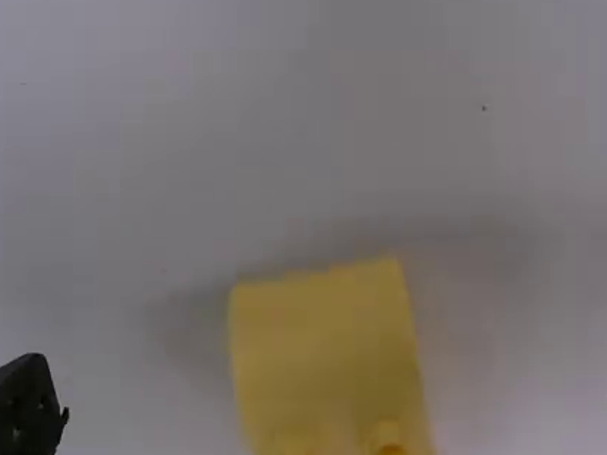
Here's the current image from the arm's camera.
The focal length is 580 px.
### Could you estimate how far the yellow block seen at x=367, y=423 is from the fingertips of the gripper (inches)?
Around 0.3 inches, I'd say.

